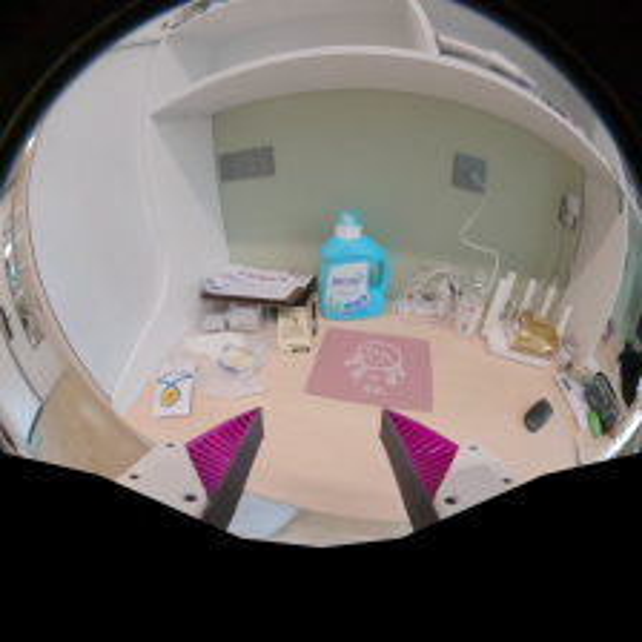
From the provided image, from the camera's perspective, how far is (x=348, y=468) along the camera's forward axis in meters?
0.36

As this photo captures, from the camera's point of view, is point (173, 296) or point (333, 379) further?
point (173, 296)

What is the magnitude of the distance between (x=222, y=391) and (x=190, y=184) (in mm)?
525

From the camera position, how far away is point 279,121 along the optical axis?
48.7 cm

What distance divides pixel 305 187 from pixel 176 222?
1.137ft

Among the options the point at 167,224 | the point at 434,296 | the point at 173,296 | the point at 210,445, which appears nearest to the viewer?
the point at 210,445

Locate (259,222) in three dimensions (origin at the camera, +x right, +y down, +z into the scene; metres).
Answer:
(-0.183, -0.289, 0.686)

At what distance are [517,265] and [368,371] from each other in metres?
0.55

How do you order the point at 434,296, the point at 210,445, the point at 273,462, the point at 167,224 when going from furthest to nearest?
the point at 434,296 → the point at 167,224 → the point at 273,462 → the point at 210,445

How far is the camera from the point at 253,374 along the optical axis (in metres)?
0.50

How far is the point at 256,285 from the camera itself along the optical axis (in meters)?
0.68

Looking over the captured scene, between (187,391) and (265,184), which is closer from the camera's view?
(187,391)

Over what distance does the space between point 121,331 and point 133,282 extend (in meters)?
0.11

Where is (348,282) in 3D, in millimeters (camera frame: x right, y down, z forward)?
(64, -91, 595)

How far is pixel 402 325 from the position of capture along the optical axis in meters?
0.65

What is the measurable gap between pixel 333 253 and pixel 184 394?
45.2 centimetres

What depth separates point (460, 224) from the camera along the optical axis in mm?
551

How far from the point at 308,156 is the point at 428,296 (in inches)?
20.44

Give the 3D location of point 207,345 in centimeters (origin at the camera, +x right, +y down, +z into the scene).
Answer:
(-28.3, 6.3, 57.9)

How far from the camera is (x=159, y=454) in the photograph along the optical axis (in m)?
0.08

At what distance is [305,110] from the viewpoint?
45.7cm

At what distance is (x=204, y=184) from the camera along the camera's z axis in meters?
0.58

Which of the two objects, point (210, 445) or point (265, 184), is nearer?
point (210, 445)
